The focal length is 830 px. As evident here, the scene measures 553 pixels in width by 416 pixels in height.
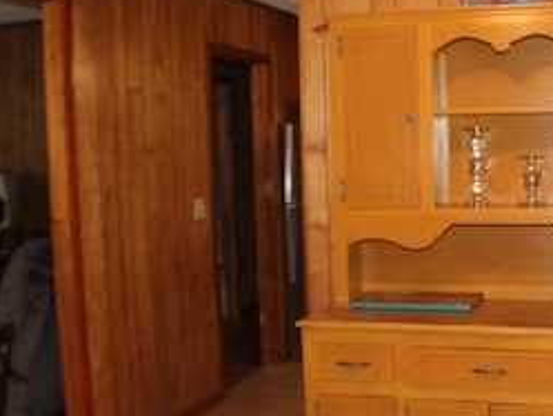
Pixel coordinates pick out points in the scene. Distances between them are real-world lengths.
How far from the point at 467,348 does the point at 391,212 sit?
605 mm

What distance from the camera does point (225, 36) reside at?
17.2 ft

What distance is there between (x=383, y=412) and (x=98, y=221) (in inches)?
72.1

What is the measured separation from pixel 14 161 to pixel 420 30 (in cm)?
446

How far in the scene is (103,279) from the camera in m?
4.15

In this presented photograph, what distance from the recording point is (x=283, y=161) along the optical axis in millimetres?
5913

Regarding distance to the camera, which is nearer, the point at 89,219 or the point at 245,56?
the point at 89,219

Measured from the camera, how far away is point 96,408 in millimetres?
4064

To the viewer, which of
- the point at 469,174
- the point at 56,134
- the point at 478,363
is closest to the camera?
the point at 478,363

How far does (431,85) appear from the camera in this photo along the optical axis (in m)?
3.06

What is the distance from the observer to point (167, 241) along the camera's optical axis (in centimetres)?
469

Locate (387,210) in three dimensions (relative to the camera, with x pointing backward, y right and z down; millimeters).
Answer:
(-3103, 419, 8)

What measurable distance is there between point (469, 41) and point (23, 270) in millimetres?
2432

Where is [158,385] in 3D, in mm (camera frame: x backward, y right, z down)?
(-4550, -614, 954)

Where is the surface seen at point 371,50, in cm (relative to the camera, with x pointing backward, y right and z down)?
(-310, 36, -58)

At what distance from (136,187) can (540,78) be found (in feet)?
7.16

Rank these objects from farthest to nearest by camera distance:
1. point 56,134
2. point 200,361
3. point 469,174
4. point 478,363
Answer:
point 200,361 → point 56,134 → point 469,174 → point 478,363

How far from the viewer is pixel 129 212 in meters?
4.37

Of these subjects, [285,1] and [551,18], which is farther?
[285,1]

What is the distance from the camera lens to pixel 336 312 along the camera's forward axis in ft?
10.3

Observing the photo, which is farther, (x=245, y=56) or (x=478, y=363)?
(x=245, y=56)

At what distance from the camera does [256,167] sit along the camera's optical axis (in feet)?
19.6

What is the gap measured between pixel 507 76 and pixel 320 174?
2.91 feet
